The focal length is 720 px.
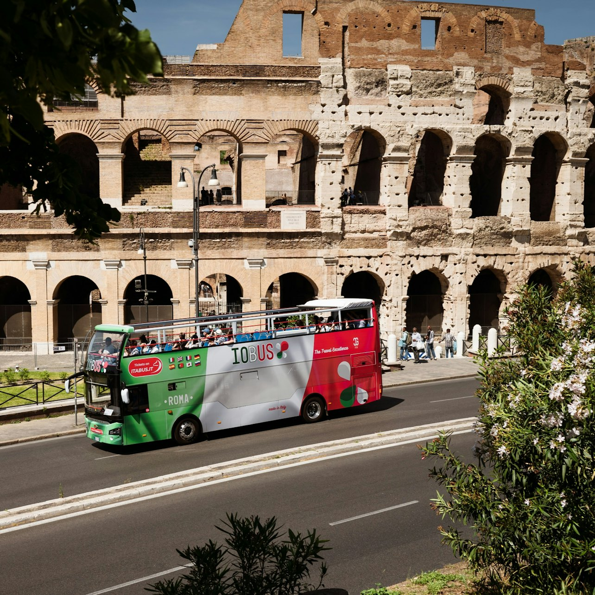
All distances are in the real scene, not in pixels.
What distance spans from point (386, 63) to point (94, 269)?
1581 cm

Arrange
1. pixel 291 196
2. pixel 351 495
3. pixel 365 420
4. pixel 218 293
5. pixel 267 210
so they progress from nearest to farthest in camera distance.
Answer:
pixel 351 495 → pixel 365 420 → pixel 267 210 → pixel 291 196 → pixel 218 293

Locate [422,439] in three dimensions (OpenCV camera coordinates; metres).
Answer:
(3.06, 3.48, 17.69)

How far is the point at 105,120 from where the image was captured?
30219 mm

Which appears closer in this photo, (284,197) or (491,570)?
(491,570)

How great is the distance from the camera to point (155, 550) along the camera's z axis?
1116 centimetres

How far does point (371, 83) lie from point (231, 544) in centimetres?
2863

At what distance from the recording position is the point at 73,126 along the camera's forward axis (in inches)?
1187

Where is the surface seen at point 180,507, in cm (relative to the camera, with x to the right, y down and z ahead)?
(-216, 387, 1331)

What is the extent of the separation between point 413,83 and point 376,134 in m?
2.81

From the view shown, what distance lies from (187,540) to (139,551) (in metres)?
0.79

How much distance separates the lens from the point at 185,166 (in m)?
30.7

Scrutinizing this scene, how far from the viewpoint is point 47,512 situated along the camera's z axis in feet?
43.0

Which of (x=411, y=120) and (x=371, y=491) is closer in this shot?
(x=371, y=491)

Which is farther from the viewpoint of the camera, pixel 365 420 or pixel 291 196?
pixel 291 196

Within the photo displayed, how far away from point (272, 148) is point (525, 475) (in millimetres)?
43633

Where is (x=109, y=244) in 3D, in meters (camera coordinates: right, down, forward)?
(-8.00, -2.24, 30.72)

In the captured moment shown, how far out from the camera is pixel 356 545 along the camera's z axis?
36.7 ft

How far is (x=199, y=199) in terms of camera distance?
35.1 metres

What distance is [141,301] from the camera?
32.3 m

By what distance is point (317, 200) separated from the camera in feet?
106

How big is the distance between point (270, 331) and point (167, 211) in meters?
12.9

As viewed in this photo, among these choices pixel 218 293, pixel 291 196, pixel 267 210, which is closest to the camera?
pixel 267 210
